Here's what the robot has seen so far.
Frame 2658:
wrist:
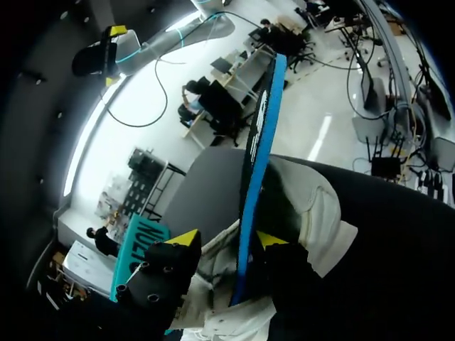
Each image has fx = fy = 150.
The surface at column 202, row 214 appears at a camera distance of 0.4 m.
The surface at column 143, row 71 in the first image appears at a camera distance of 2.2 m.
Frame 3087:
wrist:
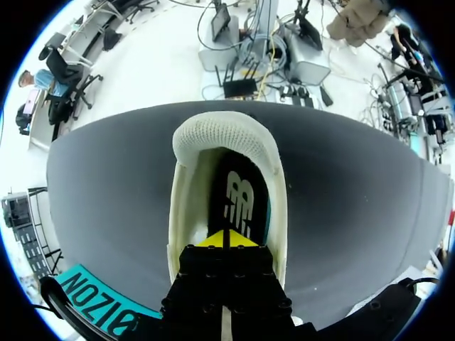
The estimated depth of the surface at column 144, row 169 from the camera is 0.2 m.
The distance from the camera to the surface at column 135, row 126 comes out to 0.2 m.
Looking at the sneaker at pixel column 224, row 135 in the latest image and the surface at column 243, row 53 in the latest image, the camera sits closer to the sneaker at pixel column 224, row 135 in the latest image.
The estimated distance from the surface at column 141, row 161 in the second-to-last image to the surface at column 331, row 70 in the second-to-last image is 3.3 m.
